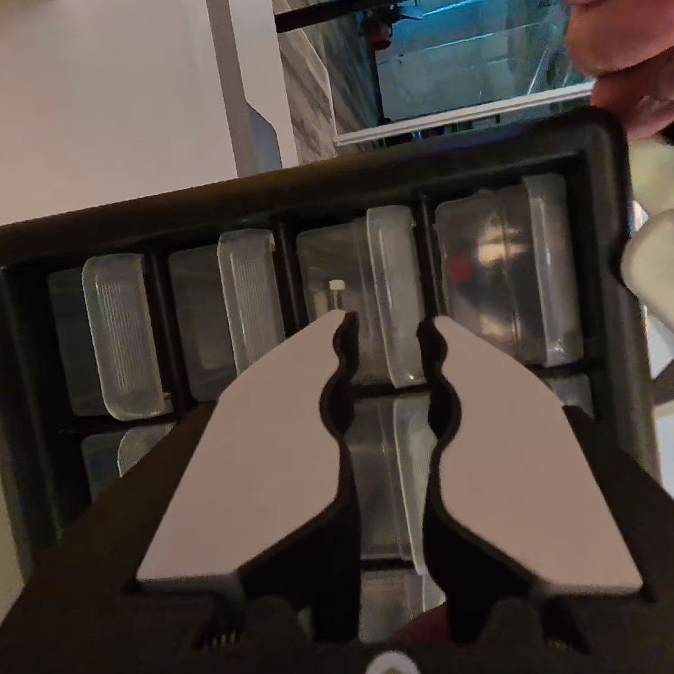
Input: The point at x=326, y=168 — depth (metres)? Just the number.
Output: 0.143
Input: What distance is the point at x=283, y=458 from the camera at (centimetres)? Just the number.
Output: 8.1
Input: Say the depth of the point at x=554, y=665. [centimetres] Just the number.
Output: 4.7
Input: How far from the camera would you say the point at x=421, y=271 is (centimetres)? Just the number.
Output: 14.8
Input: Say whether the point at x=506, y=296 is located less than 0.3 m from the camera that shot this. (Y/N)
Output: Y
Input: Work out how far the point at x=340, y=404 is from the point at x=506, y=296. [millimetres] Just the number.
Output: 72
